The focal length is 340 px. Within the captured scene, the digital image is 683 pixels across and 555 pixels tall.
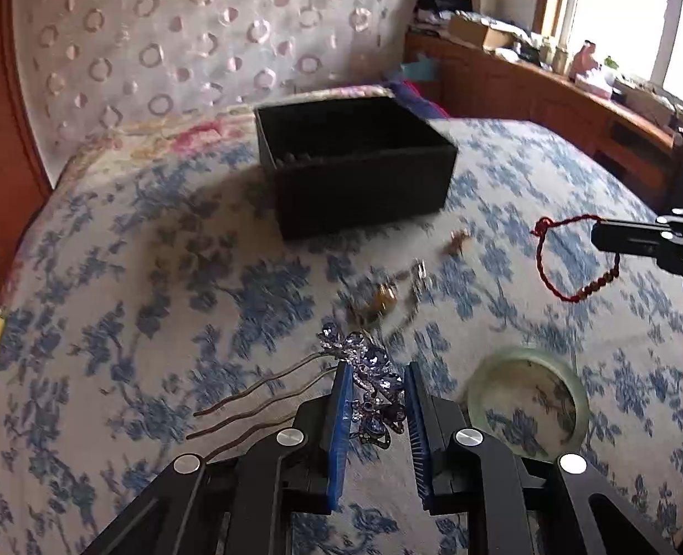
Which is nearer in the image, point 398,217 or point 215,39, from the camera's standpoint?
point 398,217

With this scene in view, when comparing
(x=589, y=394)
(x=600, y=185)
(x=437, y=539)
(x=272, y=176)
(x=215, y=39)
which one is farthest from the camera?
(x=215, y=39)

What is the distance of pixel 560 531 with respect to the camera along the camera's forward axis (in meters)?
0.043

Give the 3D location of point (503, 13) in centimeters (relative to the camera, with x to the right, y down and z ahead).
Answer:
(94.7, -168.2, 148.0)

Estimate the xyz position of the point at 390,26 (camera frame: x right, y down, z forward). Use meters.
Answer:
(0.270, -1.654, 1.781)

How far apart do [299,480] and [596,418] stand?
6.67 inches

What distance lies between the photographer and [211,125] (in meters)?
1.120

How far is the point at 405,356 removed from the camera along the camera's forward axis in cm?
17.2

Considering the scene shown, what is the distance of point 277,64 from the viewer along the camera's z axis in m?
1.777

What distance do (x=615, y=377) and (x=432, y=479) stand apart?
172 millimetres

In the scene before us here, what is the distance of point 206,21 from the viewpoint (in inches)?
55.71

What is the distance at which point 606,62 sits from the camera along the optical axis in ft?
3.248

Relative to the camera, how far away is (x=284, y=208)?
0.687 feet

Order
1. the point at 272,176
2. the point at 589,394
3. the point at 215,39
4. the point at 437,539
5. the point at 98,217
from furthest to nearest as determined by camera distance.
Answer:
the point at 215,39 > the point at 98,217 > the point at 272,176 > the point at 589,394 > the point at 437,539

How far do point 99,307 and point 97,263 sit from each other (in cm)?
5.1

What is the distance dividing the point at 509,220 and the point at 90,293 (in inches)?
13.16

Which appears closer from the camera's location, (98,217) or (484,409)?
(484,409)

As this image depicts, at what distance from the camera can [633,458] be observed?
117 mm

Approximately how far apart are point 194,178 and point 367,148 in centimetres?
17.0

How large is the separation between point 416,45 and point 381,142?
2076 mm

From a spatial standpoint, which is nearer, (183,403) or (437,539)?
(437,539)

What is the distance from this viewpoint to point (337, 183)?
208mm

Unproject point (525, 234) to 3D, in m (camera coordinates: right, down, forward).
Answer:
(0.146, -0.036, 0.243)
